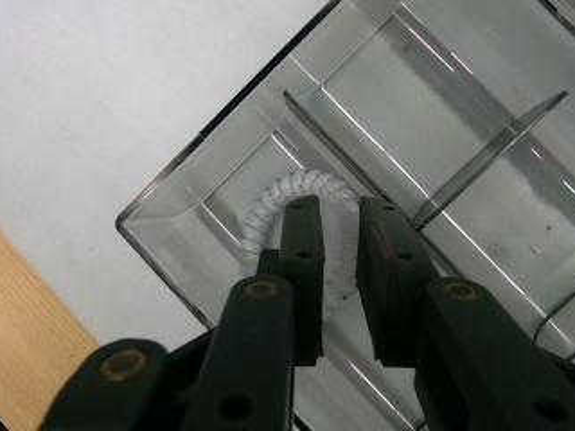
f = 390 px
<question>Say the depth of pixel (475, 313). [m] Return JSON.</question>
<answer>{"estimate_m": 0.062}</answer>
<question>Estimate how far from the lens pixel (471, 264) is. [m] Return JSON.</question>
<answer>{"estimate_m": 0.137}</answer>
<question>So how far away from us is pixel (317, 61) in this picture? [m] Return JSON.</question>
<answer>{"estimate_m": 0.141}</answer>
